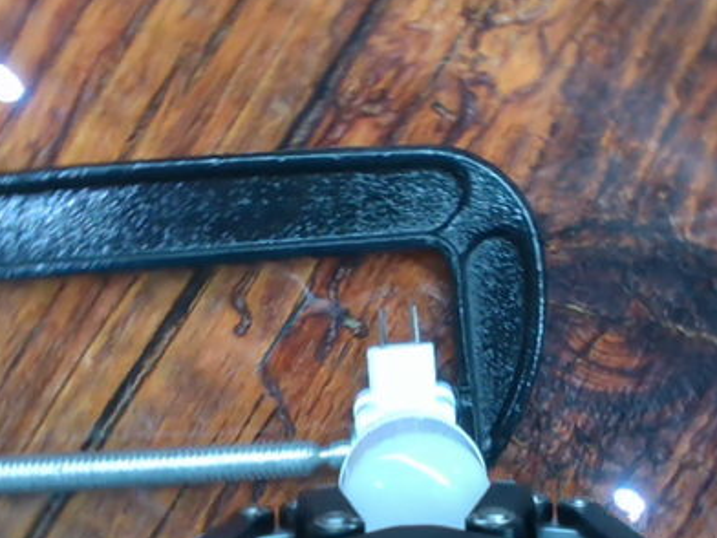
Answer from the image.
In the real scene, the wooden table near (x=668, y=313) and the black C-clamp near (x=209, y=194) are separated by 20 centimeters, point to point.
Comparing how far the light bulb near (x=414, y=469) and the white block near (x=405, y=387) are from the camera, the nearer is the light bulb.
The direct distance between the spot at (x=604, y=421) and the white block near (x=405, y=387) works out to 9 centimeters.
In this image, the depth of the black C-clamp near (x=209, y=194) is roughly 35 centimeters.
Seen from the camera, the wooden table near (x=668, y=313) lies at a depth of 35 centimeters.
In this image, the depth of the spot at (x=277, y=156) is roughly 35 centimeters.
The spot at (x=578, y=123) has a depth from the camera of 35 centimeters.
